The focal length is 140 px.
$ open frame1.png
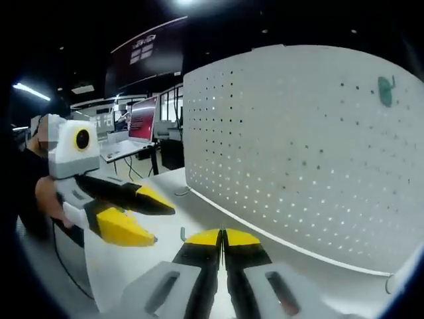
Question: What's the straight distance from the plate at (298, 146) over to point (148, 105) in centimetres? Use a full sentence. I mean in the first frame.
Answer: Measured point to point, the plate at (298, 146) and point (148, 105) are 72.3 cm apart.

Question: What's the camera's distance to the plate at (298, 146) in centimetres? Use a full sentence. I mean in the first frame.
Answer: The plate at (298, 146) lies at roughly 19.3 cm from the camera.

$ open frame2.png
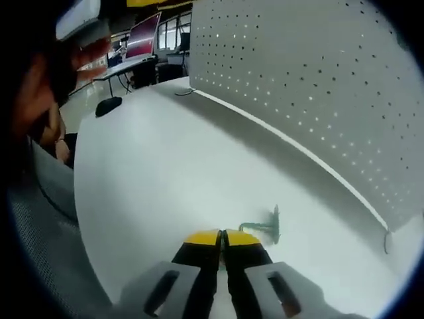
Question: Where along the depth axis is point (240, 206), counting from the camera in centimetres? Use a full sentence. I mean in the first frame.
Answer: Measured from the camera, point (240, 206) is 31.2 cm away.

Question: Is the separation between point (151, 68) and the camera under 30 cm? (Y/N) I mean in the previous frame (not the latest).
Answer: N

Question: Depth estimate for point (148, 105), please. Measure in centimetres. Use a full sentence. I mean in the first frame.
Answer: Seen from the camera, point (148, 105) lies at a depth of 63.3 cm.

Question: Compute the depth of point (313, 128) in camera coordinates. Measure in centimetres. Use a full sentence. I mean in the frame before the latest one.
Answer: Point (313, 128) is at a depth of 16.9 cm.

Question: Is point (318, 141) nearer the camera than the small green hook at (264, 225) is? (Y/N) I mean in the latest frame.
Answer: N

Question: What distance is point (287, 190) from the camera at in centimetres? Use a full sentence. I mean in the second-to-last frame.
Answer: Along the camera's viewing axis, point (287, 190) is 22.2 cm out.

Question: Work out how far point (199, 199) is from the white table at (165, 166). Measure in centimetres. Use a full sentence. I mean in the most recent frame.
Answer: distance from point (199, 199) to the white table at (165, 166) is roughly 7.2 cm

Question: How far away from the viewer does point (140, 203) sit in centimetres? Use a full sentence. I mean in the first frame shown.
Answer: In camera coordinates, point (140, 203) has a depth of 12.2 cm.

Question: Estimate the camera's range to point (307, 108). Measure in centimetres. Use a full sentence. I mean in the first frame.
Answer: Point (307, 108) has a depth from the camera of 16.8 cm.

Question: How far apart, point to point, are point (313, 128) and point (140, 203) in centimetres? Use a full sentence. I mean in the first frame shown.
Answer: The segment joining point (313, 128) and point (140, 203) has a length of 24.2 cm.

